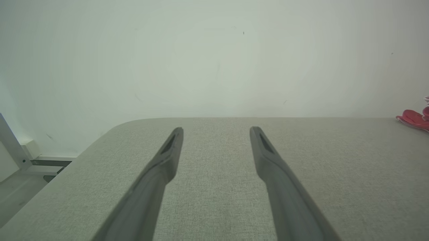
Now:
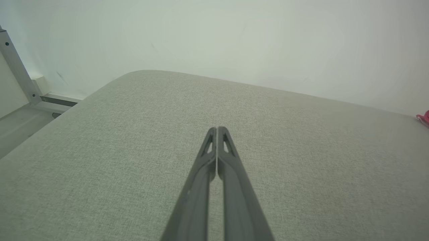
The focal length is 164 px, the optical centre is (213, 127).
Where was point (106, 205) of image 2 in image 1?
out of view
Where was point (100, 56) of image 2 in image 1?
[87, 113]
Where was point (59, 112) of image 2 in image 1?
[51, 174]
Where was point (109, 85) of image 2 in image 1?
[96, 143]
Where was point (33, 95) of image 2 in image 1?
[23, 160]
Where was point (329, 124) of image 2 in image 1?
[311, 145]
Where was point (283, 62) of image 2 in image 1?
[259, 91]
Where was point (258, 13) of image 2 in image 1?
[227, 54]
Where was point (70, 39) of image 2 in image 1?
[57, 102]
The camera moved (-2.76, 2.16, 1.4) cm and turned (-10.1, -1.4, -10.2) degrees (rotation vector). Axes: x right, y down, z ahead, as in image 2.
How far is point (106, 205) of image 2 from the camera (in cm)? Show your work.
In image 1: out of view, so can't triangulate
Depth by eye ≈ 17.5 cm
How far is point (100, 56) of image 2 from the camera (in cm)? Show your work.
In image 1: (87, 113)
Lens distortion: small
Corrected for the turn = (87, 113) rotated by (10.1, 1.4, 10.2) degrees = (95, 61)
Shift in x = 95 − 100 = -5 px, too small to triangulate
Depth by eye ≈ 66.7 cm
